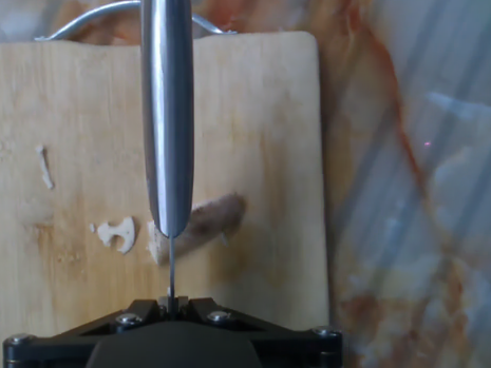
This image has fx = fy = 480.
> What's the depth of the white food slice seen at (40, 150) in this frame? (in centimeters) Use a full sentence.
The range from the camera to the white food slice seen at (40, 150) is 30.3 cm.
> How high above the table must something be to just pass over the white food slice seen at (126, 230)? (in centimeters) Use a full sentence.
Measured up from the table, the highest point of the white food slice seen at (126, 230) is at 2.0 cm.
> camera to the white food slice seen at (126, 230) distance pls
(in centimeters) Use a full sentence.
The scene depth at the white food slice seen at (126, 230) is 30.6 cm.
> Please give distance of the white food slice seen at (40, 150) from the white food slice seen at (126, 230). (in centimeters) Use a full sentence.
The white food slice seen at (40, 150) and the white food slice seen at (126, 230) sit about 7.5 cm from each other.
